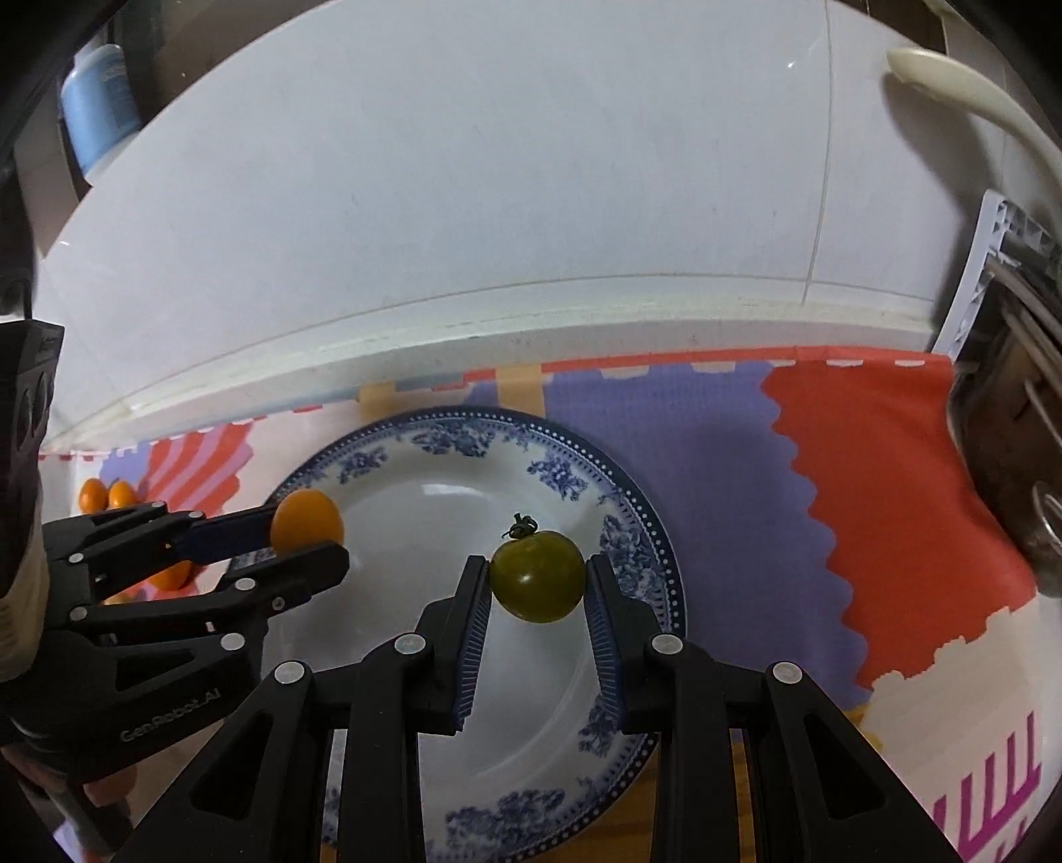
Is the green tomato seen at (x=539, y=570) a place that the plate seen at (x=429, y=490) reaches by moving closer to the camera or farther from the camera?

closer

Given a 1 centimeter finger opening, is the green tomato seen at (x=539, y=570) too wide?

yes

